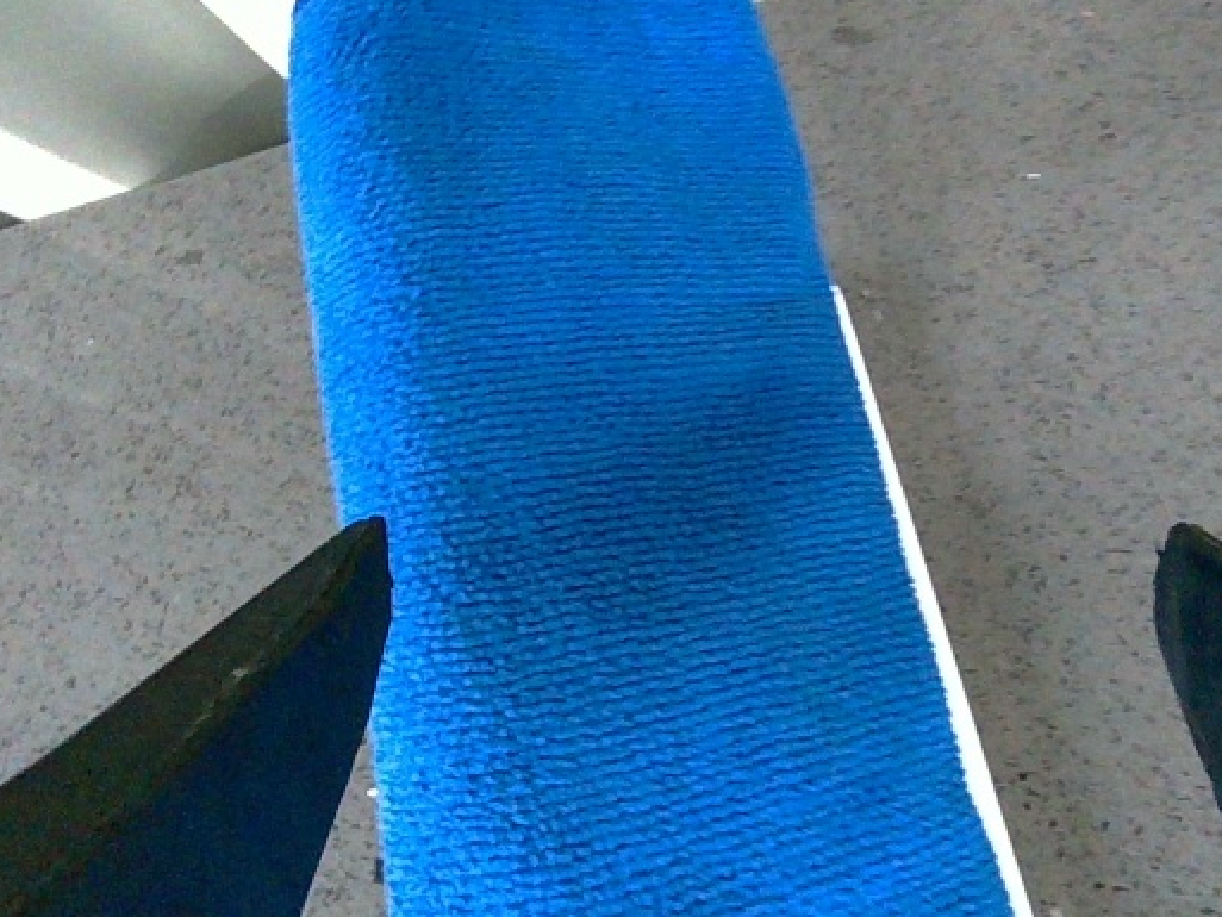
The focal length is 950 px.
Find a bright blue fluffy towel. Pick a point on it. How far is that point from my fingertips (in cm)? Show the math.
Where the fingertips would meet: at (761, 560), depth ≈ 10.2 cm
Bright blue fluffy towel: at (584, 441), depth ≈ 15.9 cm
Forward = object depth − fingertip depth = 15.9 − 10.2 = 5.7 cm
Right of the fingertips ≈ -2.4 cm
Down from the fingertips ≈ -0.8 cm
Straight-line distance = √(forward² + right² + down²) = √(5.7² + (-2.4)² + (-0.8)²) = 6.2 cm
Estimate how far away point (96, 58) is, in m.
0.366
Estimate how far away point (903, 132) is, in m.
0.342
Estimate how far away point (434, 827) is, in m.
0.141
